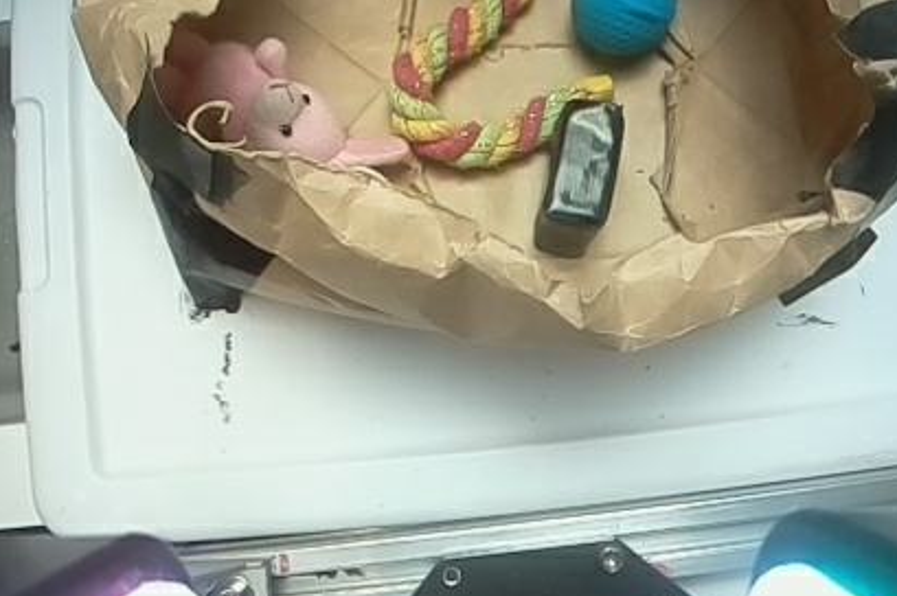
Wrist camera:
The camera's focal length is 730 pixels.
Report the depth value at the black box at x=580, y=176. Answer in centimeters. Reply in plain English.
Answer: In camera coordinates, the black box at x=580, y=176 has a depth of 26.5 cm.
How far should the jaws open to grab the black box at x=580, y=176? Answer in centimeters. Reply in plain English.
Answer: For the black box at x=580, y=176, the width is 2.3 cm.
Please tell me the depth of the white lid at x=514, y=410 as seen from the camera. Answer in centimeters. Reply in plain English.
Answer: From where the picture was taken, the white lid at x=514, y=410 is about 28.3 cm away.
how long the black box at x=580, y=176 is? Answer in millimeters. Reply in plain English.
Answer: The object referred to as the black box at x=580, y=176 is roughly 59 mm long.
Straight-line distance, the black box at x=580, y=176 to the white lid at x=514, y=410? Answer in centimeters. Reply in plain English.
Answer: The estimated distance from the white lid at x=514, y=410 to the black box at x=580, y=176 is 9.3 cm.
